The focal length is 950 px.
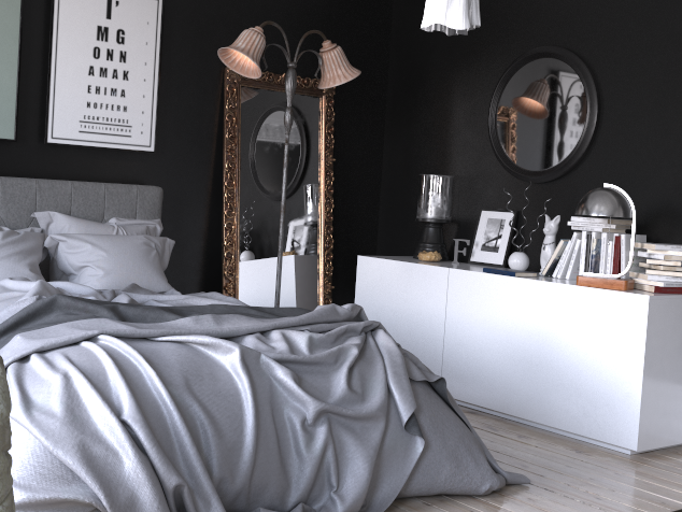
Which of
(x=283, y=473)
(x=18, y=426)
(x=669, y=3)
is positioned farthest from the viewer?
(x=669, y=3)

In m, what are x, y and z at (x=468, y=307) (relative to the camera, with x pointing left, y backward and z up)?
(-0.81, -6.15, -0.33)

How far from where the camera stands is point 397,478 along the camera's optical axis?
161 inches

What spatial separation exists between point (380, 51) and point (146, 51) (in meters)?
2.13

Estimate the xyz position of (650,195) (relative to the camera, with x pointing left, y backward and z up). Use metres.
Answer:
(-1.88, -5.90, 0.37)

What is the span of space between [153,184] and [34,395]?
10.7ft

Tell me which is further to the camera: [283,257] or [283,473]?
[283,257]

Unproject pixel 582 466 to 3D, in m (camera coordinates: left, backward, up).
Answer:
(-1.24, -5.00, -1.08)

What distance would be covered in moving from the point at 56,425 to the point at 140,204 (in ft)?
10.3

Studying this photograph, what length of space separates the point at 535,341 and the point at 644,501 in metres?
1.44

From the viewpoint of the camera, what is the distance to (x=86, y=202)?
6006 millimetres

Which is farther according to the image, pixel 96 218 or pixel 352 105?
pixel 352 105

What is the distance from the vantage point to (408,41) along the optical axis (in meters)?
7.56

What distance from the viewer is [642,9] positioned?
5947mm

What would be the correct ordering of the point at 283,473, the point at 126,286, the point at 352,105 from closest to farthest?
1. the point at 283,473
2. the point at 126,286
3. the point at 352,105

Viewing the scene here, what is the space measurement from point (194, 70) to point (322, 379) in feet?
10.7

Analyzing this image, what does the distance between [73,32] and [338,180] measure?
7.94ft

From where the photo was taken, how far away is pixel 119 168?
20.7 feet

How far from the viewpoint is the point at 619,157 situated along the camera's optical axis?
19.9ft

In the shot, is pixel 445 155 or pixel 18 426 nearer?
pixel 18 426

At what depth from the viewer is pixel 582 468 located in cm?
496

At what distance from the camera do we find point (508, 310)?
19.4 ft

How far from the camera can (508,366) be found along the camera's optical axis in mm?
5895
